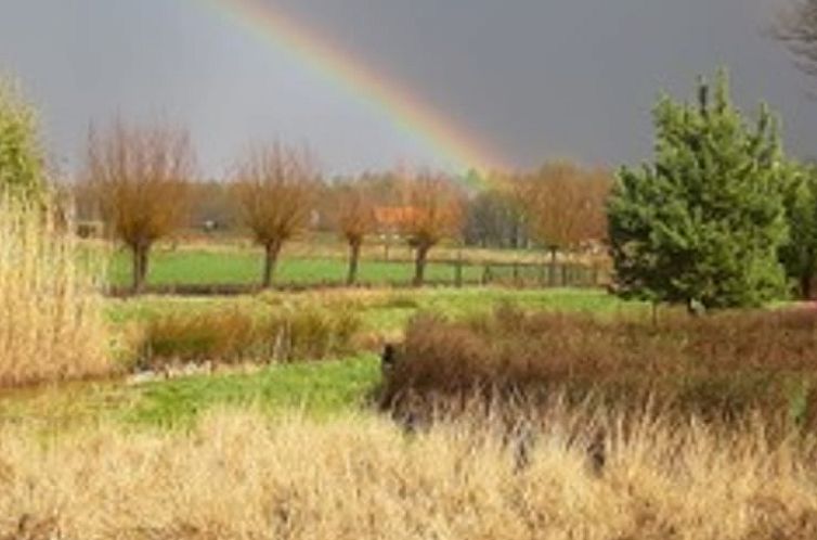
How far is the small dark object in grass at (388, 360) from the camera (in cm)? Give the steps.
Edges: (391, 342), (385, 375)
Real span ≈ 39.4 cm
Span in pixels = sqrt((391 - 385)^2 + (375 - 342)^2) = 34 px
Focal length ≈ 1320 px
Depth = focal length * real span / span in pixels = 1320 * 39.4 / 34 = 1529.6 cm
